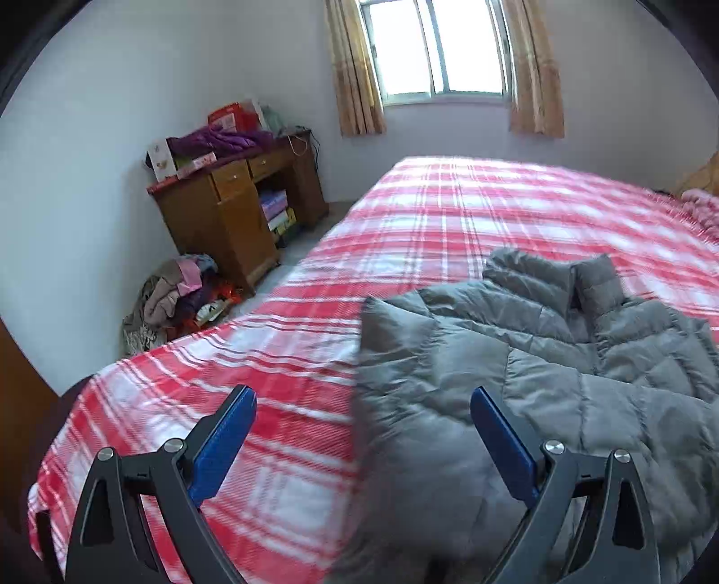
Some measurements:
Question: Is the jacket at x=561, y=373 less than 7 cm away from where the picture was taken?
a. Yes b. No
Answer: b.

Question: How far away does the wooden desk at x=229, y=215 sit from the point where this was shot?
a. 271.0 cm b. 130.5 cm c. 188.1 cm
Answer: b.

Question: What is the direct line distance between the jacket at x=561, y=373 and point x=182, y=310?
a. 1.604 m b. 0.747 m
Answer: a.

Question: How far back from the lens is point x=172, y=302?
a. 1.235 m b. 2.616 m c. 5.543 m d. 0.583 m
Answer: a.

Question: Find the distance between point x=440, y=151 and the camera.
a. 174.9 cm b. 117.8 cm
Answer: a.

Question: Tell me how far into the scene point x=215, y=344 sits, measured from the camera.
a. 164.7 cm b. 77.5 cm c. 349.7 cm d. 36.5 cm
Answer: d.

